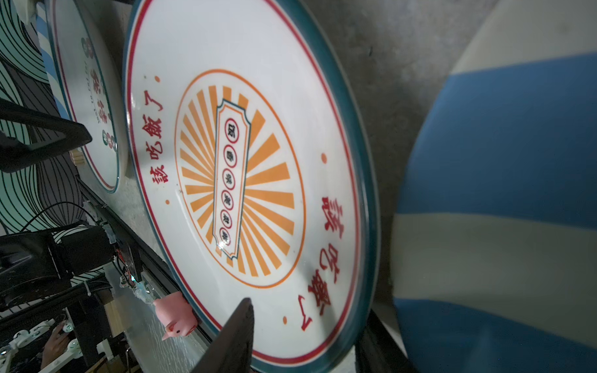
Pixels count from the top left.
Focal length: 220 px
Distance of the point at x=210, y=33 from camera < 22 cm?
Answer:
yes
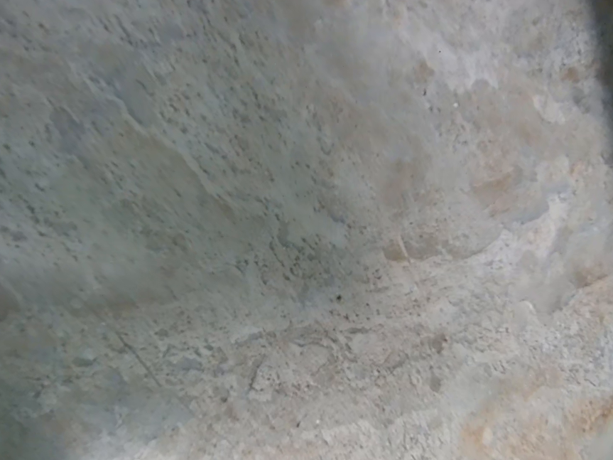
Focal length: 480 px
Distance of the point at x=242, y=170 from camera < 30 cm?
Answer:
yes
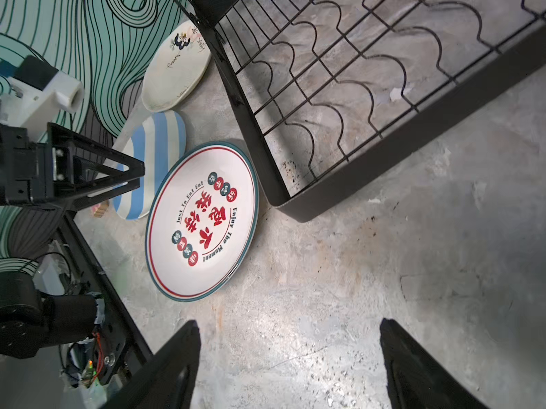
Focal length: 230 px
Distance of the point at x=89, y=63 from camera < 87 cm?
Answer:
yes
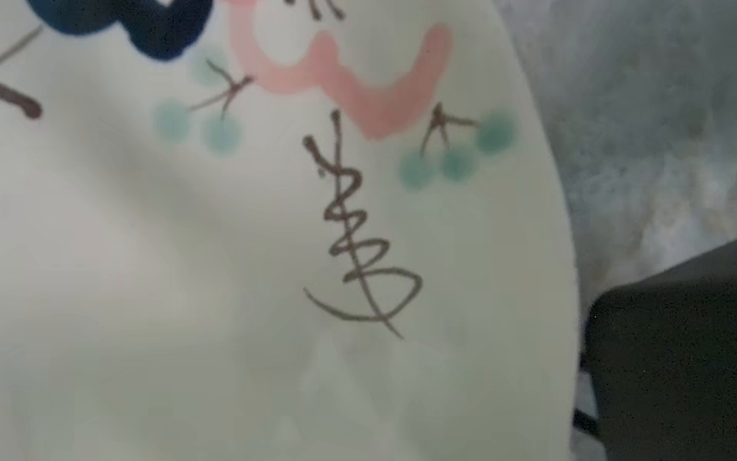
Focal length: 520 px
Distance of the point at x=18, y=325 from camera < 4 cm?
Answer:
no
